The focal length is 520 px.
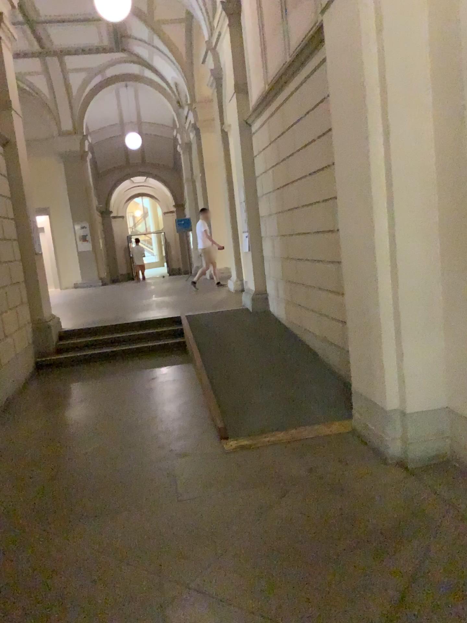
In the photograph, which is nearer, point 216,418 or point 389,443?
point 389,443

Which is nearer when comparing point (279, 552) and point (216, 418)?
point (279, 552)

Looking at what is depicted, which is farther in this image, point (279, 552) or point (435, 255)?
point (435, 255)

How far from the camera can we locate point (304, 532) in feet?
8.41

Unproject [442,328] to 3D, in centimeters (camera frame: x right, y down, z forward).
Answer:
(123, 11, 306)

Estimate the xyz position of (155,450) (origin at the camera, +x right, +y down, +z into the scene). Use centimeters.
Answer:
(-58, 103, 380)

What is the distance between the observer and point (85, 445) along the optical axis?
13.2 feet

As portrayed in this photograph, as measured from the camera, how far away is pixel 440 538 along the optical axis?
2.41 metres

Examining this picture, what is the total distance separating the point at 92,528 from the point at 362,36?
10.2 feet

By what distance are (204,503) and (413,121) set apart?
8.06 ft

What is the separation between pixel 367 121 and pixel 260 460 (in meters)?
2.22

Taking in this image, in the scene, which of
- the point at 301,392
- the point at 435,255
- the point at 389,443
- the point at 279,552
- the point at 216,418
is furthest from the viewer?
the point at 301,392

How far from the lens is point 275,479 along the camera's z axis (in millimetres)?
3162

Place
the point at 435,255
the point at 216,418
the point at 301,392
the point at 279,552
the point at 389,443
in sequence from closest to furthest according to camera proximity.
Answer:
the point at 279,552 → the point at 435,255 → the point at 389,443 → the point at 216,418 → the point at 301,392

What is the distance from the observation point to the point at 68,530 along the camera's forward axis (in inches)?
111

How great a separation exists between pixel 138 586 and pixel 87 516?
30.6 inches

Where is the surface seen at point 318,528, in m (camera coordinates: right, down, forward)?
(0.42, 1.09, 2.59)

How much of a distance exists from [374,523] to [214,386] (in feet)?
7.75

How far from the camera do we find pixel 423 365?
10.3 ft

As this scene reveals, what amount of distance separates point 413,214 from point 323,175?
1880 millimetres

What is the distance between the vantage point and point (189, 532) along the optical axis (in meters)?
2.67

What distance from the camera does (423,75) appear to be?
284 centimetres

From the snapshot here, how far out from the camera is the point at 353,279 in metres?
3.49
